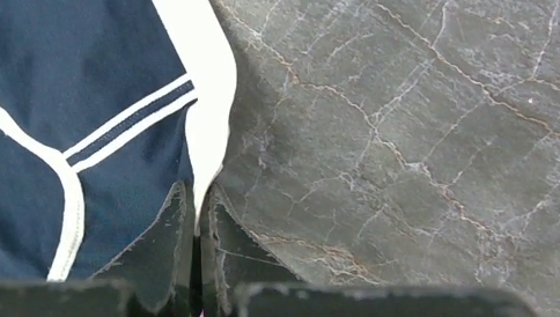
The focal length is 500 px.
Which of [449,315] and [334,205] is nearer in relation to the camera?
[449,315]

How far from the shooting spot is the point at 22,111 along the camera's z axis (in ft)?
0.569

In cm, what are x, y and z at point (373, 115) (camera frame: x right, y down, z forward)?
(3.0, -1.4, 17.0)

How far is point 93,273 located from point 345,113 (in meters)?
0.110

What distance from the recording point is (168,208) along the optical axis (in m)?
0.116

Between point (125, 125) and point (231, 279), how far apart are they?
4.21 inches

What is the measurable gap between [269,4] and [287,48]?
1.6 cm

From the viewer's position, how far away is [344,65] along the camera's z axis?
16.8 centimetres

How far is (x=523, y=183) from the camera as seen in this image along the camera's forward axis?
6.70 inches

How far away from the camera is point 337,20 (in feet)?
0.542

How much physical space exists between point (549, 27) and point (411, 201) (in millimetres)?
67

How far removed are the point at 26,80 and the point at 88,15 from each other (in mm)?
35

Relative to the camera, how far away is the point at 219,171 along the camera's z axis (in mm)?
176

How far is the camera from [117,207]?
0.576 ft

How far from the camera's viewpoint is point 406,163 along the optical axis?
0.563 ft

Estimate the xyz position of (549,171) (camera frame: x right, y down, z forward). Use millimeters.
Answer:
(82, 4, 169)

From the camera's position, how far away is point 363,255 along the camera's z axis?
17.8 centimetres

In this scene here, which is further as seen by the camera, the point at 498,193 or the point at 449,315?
the point at 498,193

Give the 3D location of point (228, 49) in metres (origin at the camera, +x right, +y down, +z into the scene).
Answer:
(-0.018, -0.037, 0.167)

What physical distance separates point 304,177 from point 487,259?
0.210ft
